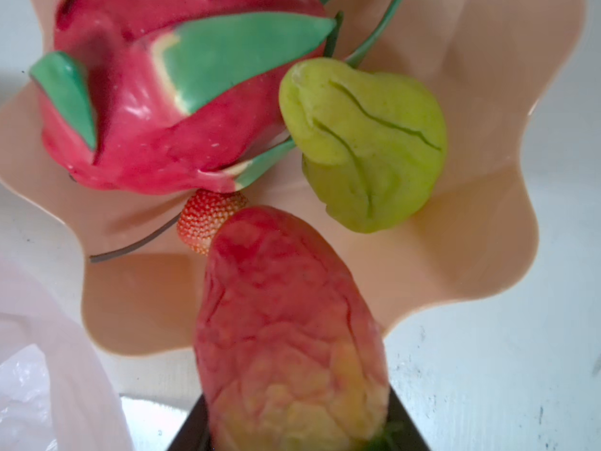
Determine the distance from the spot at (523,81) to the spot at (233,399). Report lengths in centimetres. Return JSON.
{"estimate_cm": 15.5}

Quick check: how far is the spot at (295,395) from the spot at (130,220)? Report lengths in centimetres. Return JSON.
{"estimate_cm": 13.5}

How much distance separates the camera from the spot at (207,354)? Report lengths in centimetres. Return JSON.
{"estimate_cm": 7.7}

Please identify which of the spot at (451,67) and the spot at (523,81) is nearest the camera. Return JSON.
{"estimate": "spot at (523,81)"}

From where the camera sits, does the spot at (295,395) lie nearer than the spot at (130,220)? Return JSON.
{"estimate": true}

